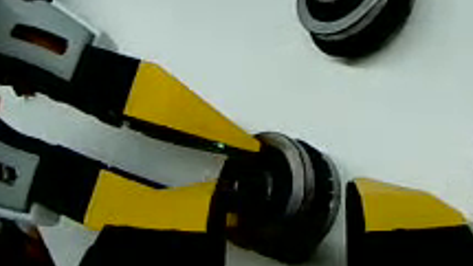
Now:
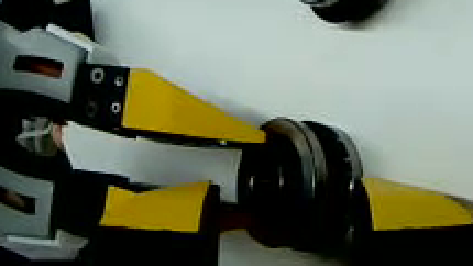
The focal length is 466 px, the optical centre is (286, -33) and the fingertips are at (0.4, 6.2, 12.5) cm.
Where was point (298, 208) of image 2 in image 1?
[282, 216]
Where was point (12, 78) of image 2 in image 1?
[7, 43]
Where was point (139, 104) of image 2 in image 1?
[144, 95]
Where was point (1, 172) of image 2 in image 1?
out of view
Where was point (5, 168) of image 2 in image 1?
out of view
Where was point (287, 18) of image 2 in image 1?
[286, 44]
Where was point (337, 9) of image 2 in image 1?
[340, 45]
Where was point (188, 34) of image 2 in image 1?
[164, 38]
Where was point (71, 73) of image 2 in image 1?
[76, 52]
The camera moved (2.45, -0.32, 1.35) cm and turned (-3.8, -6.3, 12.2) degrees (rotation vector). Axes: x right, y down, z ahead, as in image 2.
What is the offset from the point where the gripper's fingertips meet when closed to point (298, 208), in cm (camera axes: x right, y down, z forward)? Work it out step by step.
Same point in image 1: (282, 216)
Lens distortion: noticeable, but triangulation still works here
Corrected for the turn = (282, 216) rotated by (3.8, 6.3, -12.2) degrees = (381, 170)
Parallax in x = 381 - 298 = 83 px
Pixels from centre = 381 - 286 = 95 px
Depth = (focal length × move right - pixels from centre × move ahead) / parallax = (466 × 2.45 - 95 × 1.35) / 83 = (1141.7 - 128.25) / 83 = 1013.45 / 83 = 12.2 cm
Right of the camera ≈ 0.4 cm
Down from the camera ≈ 7.0 cm
From the fingertips = (right, down, depth) - fingertips = (0.4, 7.0, 12.2) - (0.4, 6.2, 12.5) = (0.0, 0.8, -0.3) cm
Is that point where the fingertips would close? yes
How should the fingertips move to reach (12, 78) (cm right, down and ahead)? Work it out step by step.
Same point in image 1: (7, 43)
Lens distortion: too large to triangulate
Estimated depth ≈ 15.0 cm
Right of the camera ≈ -10.3 cm
Down from the camera ≈ 4.2 cm
From the fingertips = (right, down, depth) - fingertips = (-10.3, 4.2, 15.0) - (0.4, 6.2, 12.5) = (-10.7, -2.0, 2.5) cm
Is that point where the fingertips would close? no
